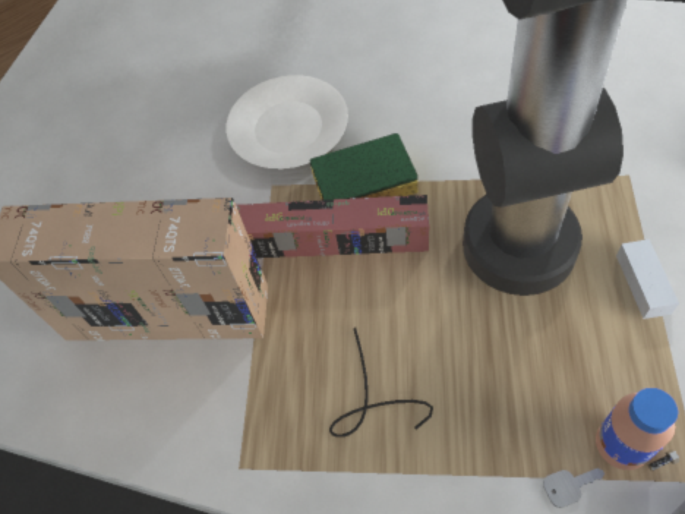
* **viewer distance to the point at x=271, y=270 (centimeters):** 70
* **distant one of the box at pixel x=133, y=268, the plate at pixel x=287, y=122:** plate
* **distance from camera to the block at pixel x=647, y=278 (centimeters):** 63
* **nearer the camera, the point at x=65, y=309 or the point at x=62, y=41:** point at x=65, y=309
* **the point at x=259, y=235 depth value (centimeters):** 67
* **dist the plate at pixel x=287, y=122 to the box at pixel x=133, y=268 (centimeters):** 32
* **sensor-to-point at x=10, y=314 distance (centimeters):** 70
